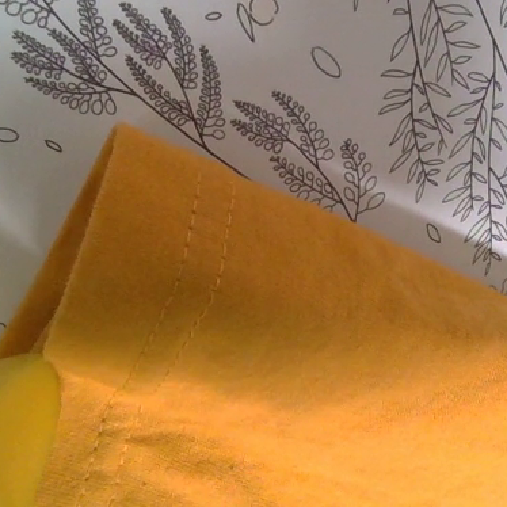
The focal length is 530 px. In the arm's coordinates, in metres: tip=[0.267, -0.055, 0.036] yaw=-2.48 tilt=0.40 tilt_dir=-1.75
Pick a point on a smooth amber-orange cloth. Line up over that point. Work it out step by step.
Smooth amber-orange cloth: pixel (254, 351)
Spot straight below the gripper: (299, 372)
Offset right in the image ~ -0.009 m
Offset up in the image ~ 0.005 m
Image right, in the arm's axes = (cos(yaw), sin(yaw)) = (cos(-2.48), sin(-2.48)) = (-0.789, -0.614)
Image up, in the arm's axes = (-sin(yaw), cos(yaw)) = (0.614, -0.789)
Move = offset right * image right + offset up * image up = -0.009 * (-0.789, -0.614) + 0.005 * (0.614, -0.789) = (0.010, 0.002) m
Goal = tip + move = (0.267, -0.055) + (0.010, 0.002) = (0.277, -0.053) m
Length of the move = sqrt(0.010**2 + 0.002**2) = 0.010 m
Lined up to begin with (within 0.02 m)? 0.010 < 0.02, so yes
